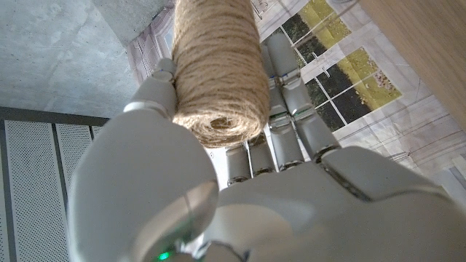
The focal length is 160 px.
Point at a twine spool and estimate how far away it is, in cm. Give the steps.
Location: (220, 77)
Opposite edges: (176, 74), (264, 73)
Size in pixels = √((264 − 176)² + (74 − 73)²) = 88 px
Real size ≈ 5.2 cm
Distance from the camera = focal length × real size ÷ size in pixels = 160 × 5.2 ÷ 88 = 9.5 cm
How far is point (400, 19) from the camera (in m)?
0.340
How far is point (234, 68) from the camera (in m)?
0.088
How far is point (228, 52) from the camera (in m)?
0.090
